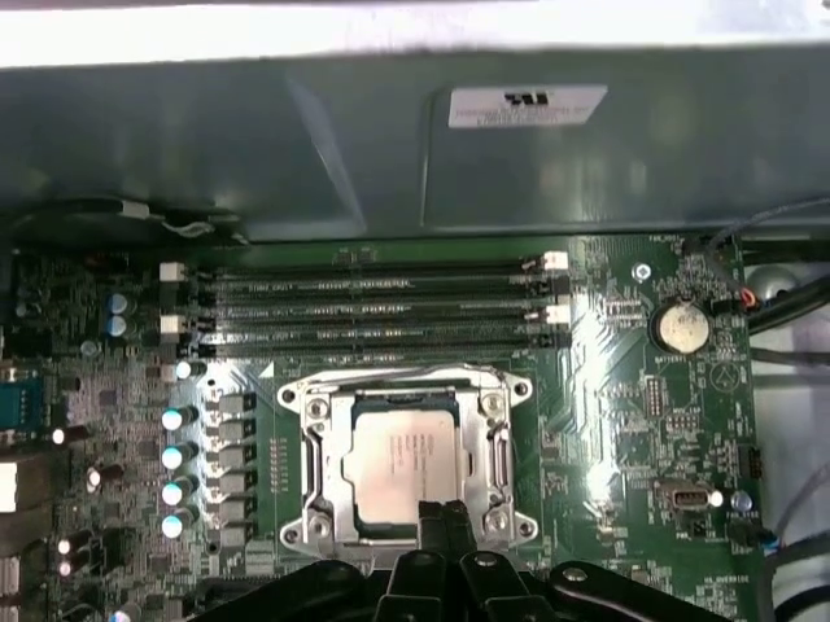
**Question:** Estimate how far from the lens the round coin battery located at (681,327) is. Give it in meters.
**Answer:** roughly 0.205 meters

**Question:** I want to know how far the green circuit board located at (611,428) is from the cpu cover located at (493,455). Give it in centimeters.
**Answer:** roughly 5.0 centimeters

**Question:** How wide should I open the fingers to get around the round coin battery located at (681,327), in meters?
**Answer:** roughly 0.024 meters

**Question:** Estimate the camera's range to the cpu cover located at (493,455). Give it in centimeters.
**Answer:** roughly 20.1 centimeters

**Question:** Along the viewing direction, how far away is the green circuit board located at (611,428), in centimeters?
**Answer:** roughly 20.8 centimeters

